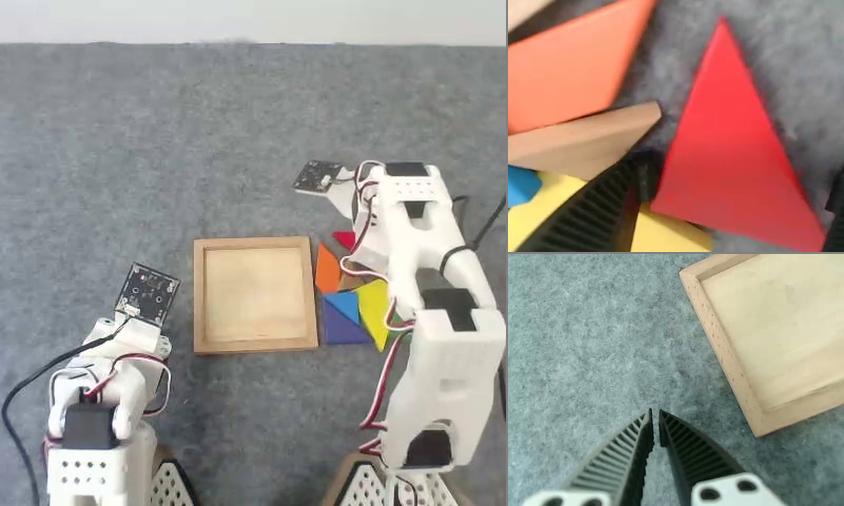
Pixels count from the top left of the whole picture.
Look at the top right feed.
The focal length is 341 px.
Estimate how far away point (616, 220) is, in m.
0.090
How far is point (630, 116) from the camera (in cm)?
10.1
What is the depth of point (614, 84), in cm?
9.3
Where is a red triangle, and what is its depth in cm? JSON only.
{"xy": [730, 141], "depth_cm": 10.2}
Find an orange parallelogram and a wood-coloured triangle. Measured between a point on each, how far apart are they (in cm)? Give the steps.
Orange parallelogram: at (563, 69), depth ≈ 9.2 cm
Wood-coloured triangle: at (575, 141), depth ≈ 10.0 cm
Difference in the image plane ≈ 2.0 cm
Depth difference = 10.0 − 9.2 = 0.8 cm
Straight-line distance = √(difference in the image plane² + depth difference²) = √(2.0² + 0.8²) = 2.2 cm
